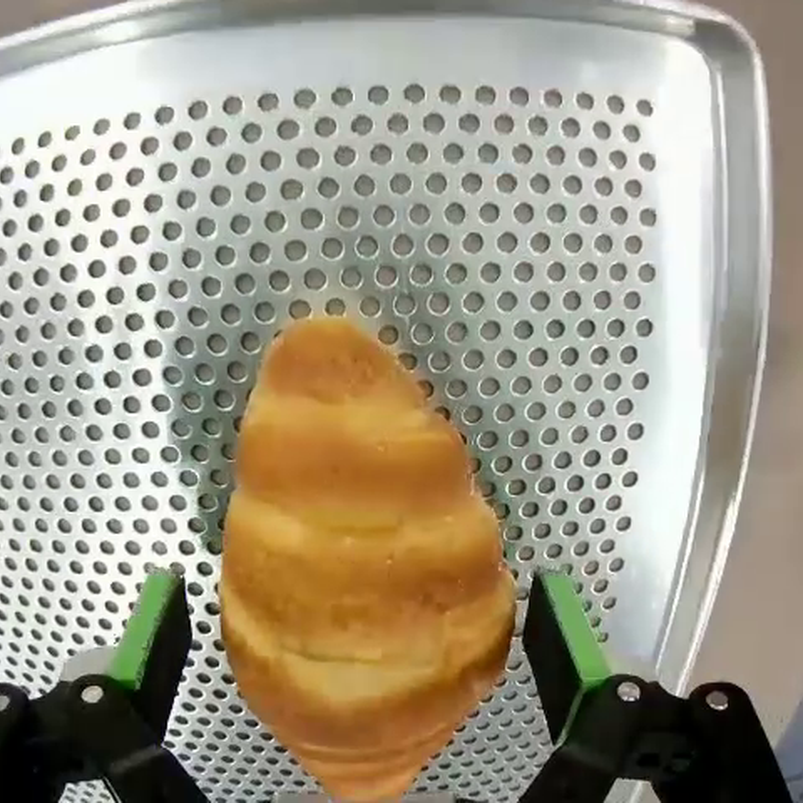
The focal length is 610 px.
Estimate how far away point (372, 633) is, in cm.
11.2
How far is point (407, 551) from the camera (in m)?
0.113
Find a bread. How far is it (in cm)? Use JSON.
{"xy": [363, 554], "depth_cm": 11.2}
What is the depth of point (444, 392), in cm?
14.5
